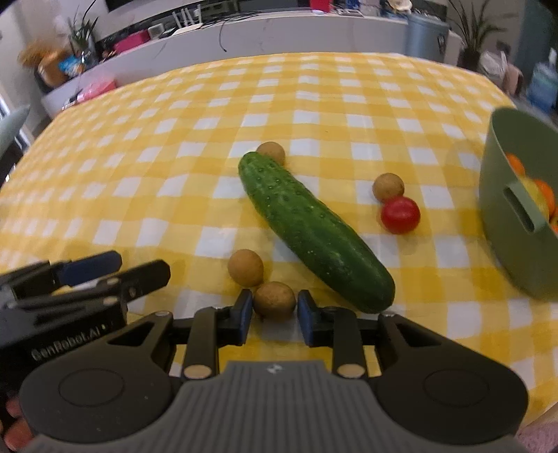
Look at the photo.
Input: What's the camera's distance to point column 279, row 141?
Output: 25.7 centimeters
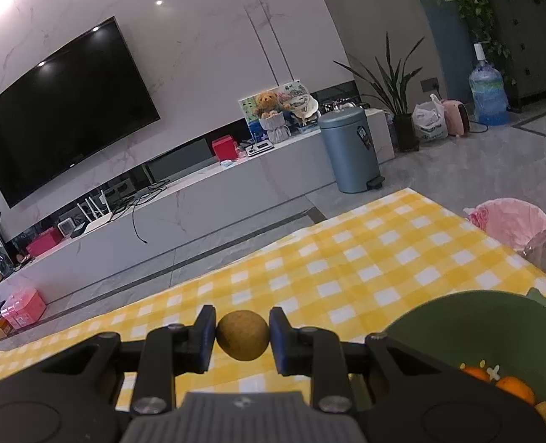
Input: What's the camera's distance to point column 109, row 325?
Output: 50.0 centimeters
